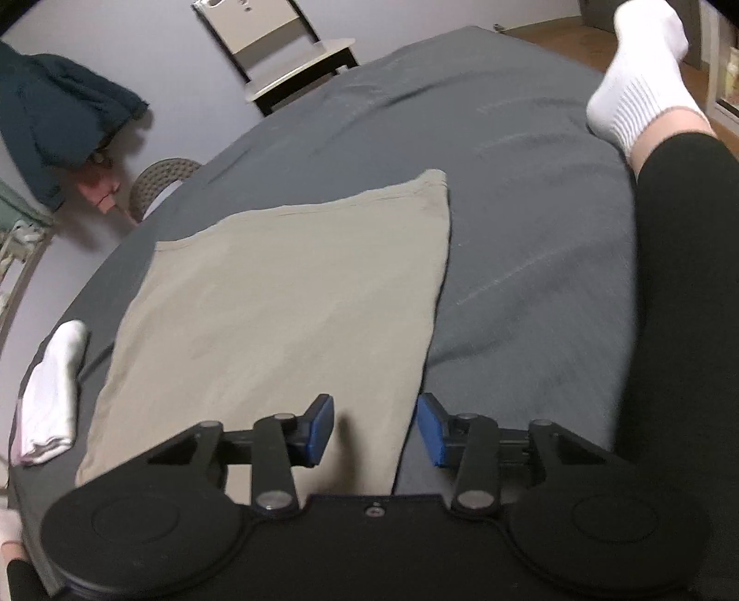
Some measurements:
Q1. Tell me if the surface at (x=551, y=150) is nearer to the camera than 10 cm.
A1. no

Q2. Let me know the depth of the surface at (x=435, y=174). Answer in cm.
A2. 25.2 cm

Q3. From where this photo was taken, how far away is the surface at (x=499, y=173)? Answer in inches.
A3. 9.1 in

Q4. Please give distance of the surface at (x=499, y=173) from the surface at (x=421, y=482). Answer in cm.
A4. 21.8 cm

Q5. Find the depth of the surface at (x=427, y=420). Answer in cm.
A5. 11.5 cm

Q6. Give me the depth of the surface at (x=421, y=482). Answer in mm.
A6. 158 mm

